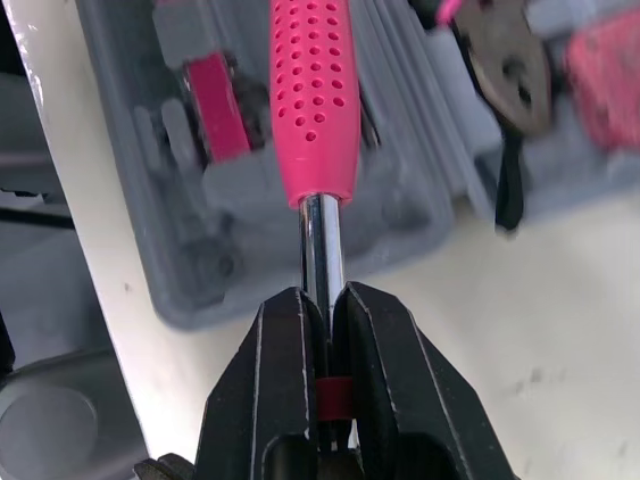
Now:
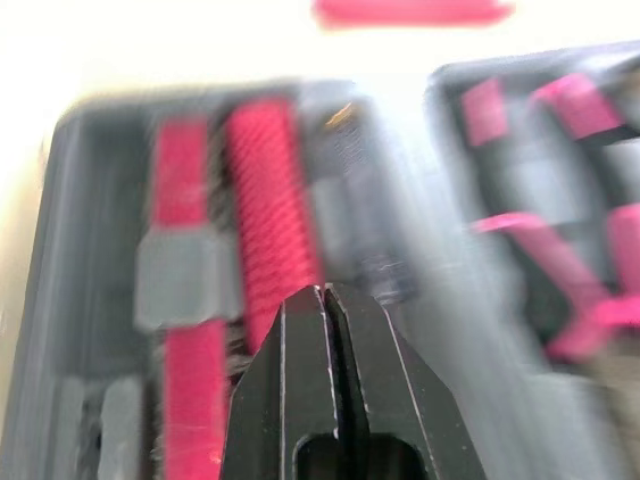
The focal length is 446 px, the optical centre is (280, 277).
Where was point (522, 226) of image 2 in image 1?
out of view
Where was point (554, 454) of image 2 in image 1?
[430, 77]
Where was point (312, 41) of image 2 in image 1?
out of view
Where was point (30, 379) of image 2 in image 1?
[114, 113]
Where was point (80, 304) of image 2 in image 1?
[127, 64]
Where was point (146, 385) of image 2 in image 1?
[185, 105]
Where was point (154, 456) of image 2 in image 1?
[200, 138]
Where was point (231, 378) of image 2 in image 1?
[234, 84]
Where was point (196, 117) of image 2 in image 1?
out of view
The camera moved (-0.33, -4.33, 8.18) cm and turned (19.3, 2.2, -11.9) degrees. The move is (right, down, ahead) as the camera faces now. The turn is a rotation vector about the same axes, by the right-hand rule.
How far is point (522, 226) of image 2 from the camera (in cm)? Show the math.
Same point in image 1: out of view, so can't triangulate
Depth by eye ≈ 12.2 cm
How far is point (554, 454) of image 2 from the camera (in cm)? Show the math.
Same point in image 1: (430, 77)
Lens distortion: small
Corrected for the turn = (430, 77) rotated by (-19.3, -2.2, 11.9) degrees = (421, 269)
Shift in y = 269 - 454 = -185 px
Pixels from centre = 269 - 277 = -8 px
Depth = (focal length * move down - pixels from centre * move ahead) / shift = (446 * (-4.33) - (-8) * 8.18) / (-185) = (-1931.18 - (-65.44)) / (-185) = -1865.74 / (-185) = 10.1 cm
